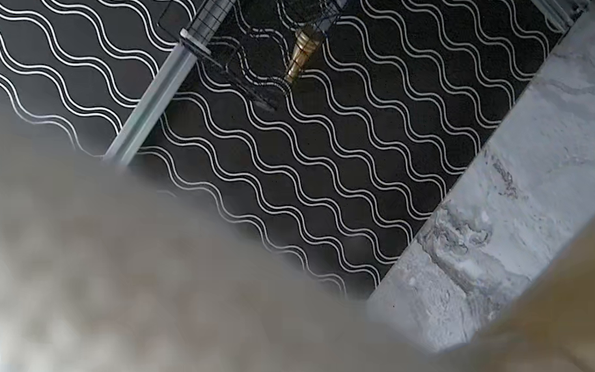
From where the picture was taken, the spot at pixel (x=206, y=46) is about 0.53 metres away.
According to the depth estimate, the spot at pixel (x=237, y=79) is 0.57 metres from the camera.
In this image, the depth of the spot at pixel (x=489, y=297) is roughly 0.48 metres.
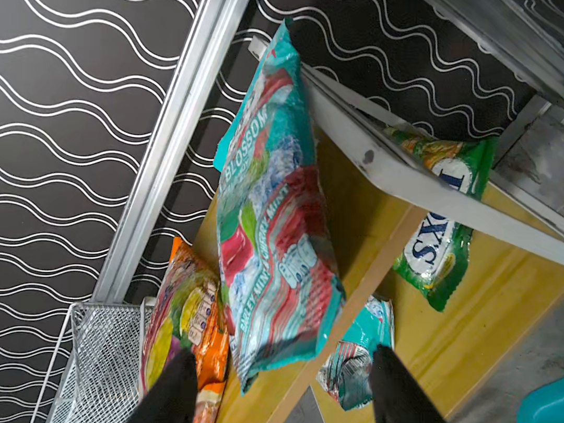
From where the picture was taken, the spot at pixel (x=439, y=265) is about 0.30 metres away.
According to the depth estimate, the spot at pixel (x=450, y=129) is 0.44 metres from the camera.
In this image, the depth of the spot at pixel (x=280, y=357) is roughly 0.16 metres.
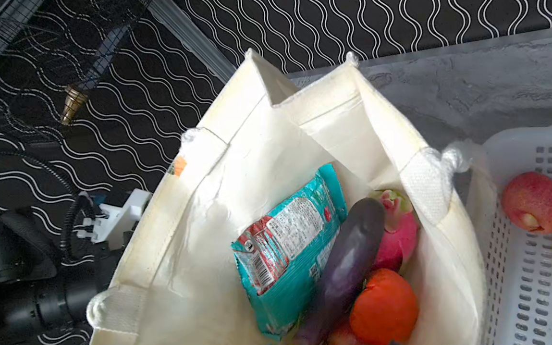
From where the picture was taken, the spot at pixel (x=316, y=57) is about 0.72 metres away.
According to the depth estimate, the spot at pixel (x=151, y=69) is 0.77 metres from the camera.
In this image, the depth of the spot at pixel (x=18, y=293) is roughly 0.37 metres.
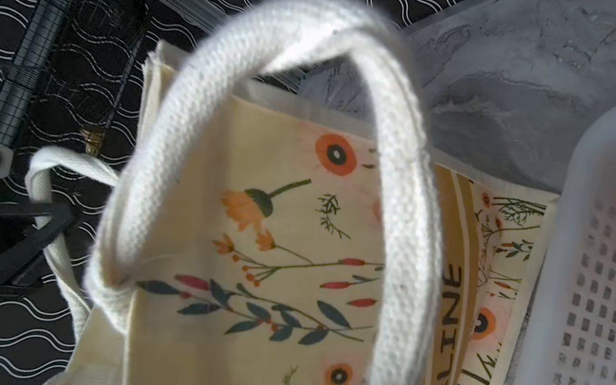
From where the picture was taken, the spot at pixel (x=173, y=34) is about 0.73 metres away.
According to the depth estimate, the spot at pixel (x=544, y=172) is 0.29 metres from the camera.
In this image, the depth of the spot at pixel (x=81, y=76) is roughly 0.65 metres.
